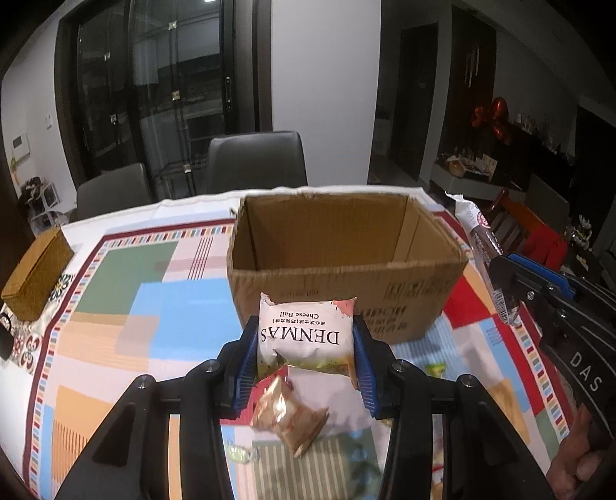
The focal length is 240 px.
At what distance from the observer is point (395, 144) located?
3000 millimetres

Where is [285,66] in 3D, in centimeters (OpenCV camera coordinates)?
(-10.5, -101.9, 92.4)

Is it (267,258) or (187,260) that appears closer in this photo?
(267,258)

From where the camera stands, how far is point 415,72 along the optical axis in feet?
6.705

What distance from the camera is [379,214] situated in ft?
1.049

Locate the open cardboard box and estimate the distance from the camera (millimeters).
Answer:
(347, 250), 355 millimeters

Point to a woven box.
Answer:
[35, 273]

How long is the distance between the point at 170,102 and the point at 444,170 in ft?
7.901

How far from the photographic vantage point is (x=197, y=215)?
1.798ft

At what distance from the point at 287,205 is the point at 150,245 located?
36.8 cm

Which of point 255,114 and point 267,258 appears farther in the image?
point 255,114

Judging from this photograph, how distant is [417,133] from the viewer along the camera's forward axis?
2383mm

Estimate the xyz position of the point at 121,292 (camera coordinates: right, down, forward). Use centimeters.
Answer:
(-35.0, 6.0, 34.9)

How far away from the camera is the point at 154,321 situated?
0.312 m

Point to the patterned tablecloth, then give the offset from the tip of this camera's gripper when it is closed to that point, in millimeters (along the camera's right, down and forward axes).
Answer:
(116, 308), offset (-343, 50, 192)

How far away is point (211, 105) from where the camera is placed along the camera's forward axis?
1.101m

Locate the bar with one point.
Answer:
[481, 246]

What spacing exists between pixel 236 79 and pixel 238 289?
137.2 cm

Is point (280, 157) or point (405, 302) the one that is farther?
point (280, 157)

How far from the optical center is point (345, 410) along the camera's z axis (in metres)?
0.232

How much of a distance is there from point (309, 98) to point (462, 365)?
1325 mm

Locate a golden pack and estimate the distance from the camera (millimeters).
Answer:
(289, 417), 193 millimeters
